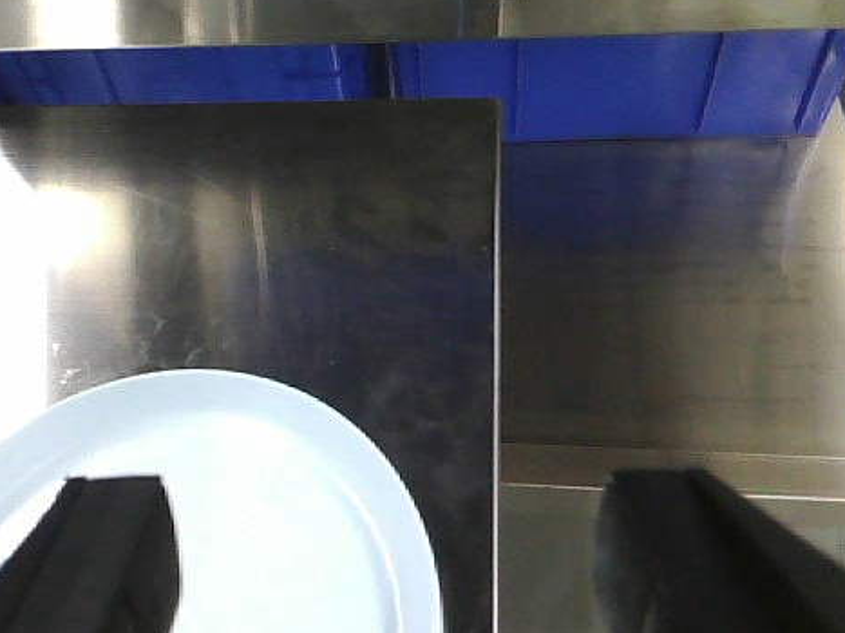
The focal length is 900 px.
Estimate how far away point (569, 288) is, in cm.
88.4
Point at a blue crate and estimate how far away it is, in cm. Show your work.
Position in the image: (699, 82)
Opposite edges: (399, 92), (840, 81)
Size in the image = sqrt((840 - 399)^2 + (92 - 81)^2) = 441 px
Actual size ≈ 44.1 cm
Depth = focal length * actual size / size in the image = 900 * 44.1 / 441 = 90.0 cm
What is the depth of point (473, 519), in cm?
30.6
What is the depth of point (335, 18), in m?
0.392
